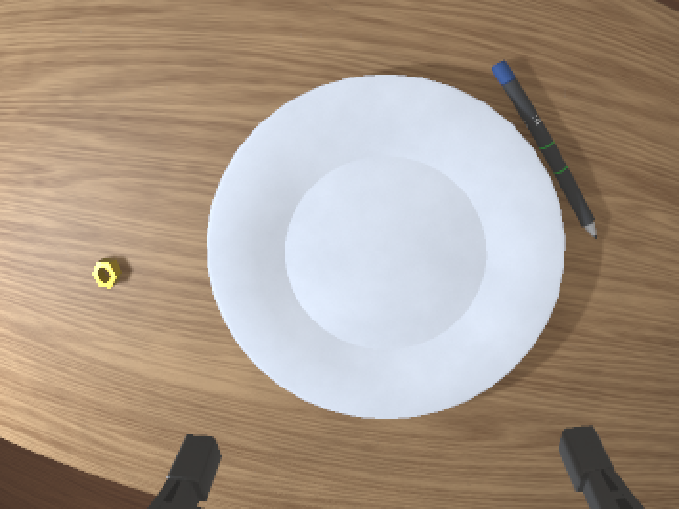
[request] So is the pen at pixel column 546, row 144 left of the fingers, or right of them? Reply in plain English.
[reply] Pretty sure it's right.
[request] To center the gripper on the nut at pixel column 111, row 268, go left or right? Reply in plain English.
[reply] The nut at pixel column 111, row 268? left.
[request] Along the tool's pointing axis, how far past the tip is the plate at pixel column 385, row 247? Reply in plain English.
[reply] Looks like 194 mm.
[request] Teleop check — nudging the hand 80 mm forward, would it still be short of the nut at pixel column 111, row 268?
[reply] yes
